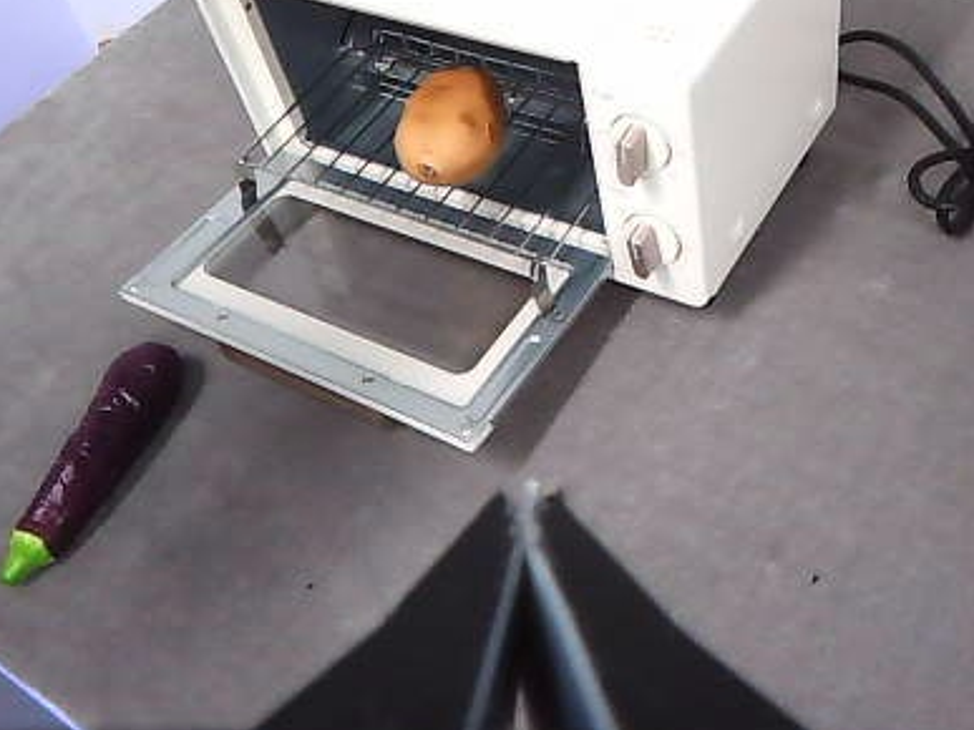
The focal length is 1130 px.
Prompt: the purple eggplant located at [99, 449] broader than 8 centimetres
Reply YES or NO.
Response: NO

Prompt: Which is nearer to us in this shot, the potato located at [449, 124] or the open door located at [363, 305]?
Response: the potato

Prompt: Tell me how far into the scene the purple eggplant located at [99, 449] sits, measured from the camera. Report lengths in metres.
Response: 0.690 metres

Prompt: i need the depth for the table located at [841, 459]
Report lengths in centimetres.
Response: 64.2 centimetres

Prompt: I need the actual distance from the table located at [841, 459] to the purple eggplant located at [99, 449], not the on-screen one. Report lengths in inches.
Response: 17.3 inches

